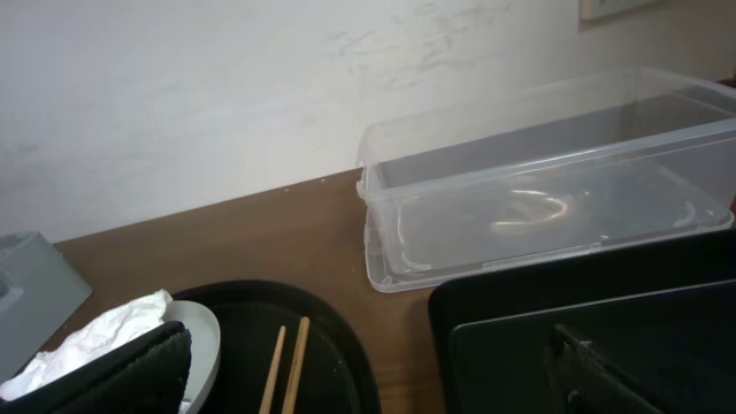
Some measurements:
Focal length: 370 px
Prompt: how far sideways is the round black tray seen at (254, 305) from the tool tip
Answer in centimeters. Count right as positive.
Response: -11.3

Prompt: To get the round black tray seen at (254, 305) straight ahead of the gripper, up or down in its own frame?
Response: down

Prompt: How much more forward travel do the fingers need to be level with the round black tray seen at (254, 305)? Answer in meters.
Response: 0.230

